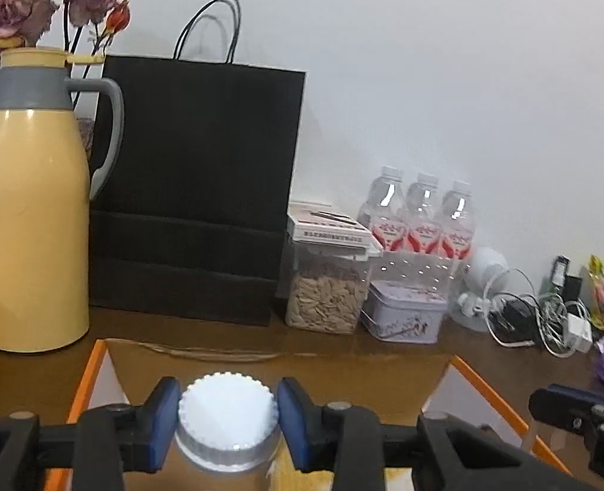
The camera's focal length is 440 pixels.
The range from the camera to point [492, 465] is 3in.
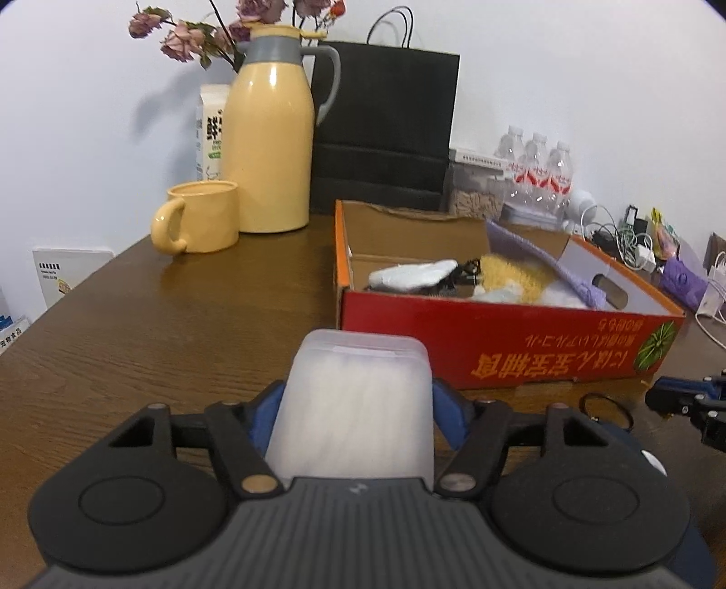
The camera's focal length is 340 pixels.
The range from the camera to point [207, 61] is 16in.
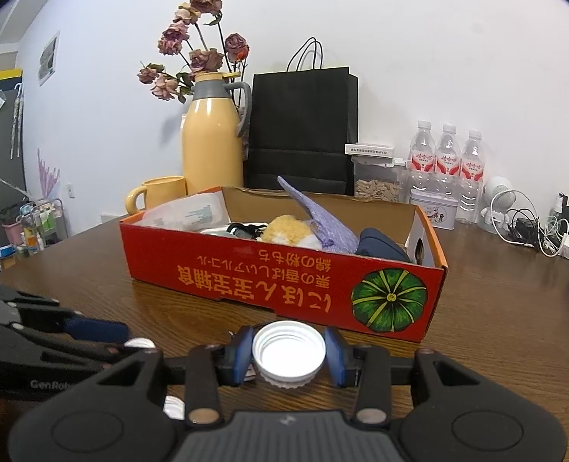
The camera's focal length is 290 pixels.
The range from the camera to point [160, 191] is 21in.
